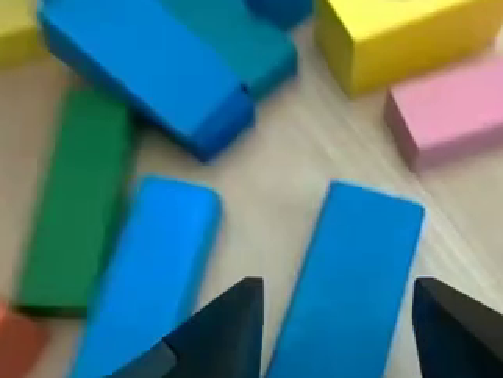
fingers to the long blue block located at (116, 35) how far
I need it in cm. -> I estimate 11.0 centimeters.
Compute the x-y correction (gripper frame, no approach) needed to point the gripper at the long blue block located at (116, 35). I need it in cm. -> Move the gripper 6.6 centimeters left and 5.1 centimeters up.
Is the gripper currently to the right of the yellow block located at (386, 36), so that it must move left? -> no
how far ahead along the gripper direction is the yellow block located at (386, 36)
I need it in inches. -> Roughly 2.8 inches ahead of the tips.
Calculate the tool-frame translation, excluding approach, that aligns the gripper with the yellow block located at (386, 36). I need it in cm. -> To line the gripper up with the yellow block located at (386, 36) in its own frame, it should move 1.8 centimeters right and 5.0 centimeters up.
